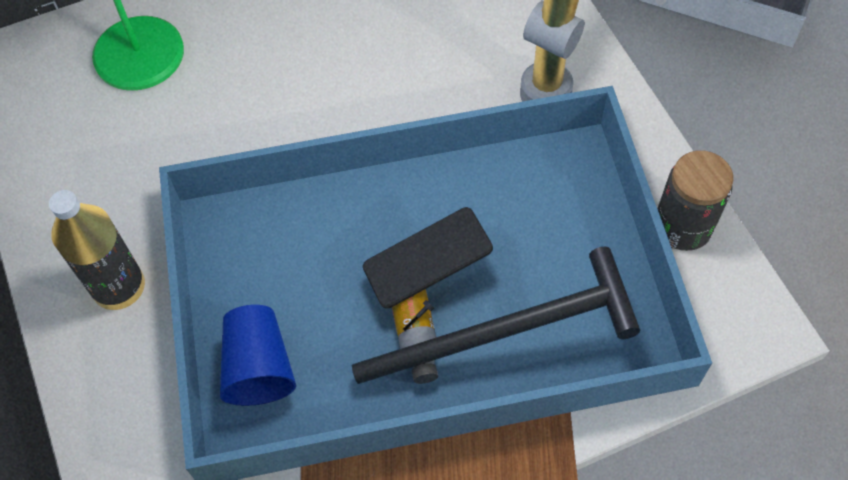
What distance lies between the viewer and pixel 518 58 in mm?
1470

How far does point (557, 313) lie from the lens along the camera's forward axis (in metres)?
1.175

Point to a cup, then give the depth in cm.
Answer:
[254,358], 116.6 cm

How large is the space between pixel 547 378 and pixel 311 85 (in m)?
0.543

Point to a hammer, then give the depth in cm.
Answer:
[517, 323], 118.0 cm

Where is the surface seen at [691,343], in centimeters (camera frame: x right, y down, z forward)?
(31.2, 12.1, 119.3)

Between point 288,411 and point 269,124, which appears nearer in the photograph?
point 288,411

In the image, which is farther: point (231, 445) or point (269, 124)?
point (269, 124)

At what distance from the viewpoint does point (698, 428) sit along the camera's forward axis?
7.070 ft

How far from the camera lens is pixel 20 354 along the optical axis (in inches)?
57.25

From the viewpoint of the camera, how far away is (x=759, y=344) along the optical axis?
1.251 metres

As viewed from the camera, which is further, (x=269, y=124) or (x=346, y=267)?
(x=269, y=124)

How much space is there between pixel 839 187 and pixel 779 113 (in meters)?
0.240

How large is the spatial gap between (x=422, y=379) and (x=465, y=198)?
0.883 ft

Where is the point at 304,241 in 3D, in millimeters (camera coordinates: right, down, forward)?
(-156, 2, 1333)

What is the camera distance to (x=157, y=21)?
149.7cm

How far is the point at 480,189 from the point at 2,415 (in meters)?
0.664

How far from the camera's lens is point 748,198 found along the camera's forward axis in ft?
7.931

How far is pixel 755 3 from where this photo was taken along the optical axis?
2.420 m
